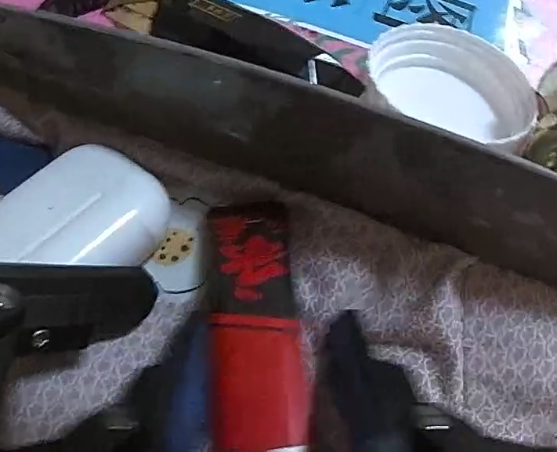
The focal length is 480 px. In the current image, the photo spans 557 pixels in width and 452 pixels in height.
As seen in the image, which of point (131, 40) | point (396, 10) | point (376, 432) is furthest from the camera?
point (396, 10)

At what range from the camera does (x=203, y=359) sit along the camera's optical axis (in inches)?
4.01

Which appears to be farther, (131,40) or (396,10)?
(396,10)

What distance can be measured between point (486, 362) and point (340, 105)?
0.07 metres

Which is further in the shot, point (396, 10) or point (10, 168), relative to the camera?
point (396, 10)

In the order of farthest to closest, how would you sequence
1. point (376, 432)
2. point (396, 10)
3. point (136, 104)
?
point (396, 10) > point (136, 104) > point (376, 432)

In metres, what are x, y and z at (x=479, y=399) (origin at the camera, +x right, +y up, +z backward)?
(0.049, -0.043, -0.104)

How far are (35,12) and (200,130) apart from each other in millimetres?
59

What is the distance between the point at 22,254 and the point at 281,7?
121 mm

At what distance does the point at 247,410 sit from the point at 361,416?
0.089 ft

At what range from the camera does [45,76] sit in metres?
0.14

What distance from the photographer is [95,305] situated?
100 millimetres

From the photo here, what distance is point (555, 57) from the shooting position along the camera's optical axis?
0.16 meters

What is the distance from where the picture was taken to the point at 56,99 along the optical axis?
0.14 metres

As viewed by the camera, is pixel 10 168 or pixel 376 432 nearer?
pixel 376 432

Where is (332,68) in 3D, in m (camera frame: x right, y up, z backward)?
(0.013, 0.039, -0.115)

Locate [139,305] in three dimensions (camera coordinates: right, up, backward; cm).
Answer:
(-3.4, -2.0, -11.3)

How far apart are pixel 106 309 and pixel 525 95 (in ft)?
0.41

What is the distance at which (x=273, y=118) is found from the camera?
0.11 m

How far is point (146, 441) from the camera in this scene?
2.94 inches

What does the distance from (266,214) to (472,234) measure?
0.175ft

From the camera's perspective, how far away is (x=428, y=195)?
0.11 metres

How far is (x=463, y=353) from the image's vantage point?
109 mm
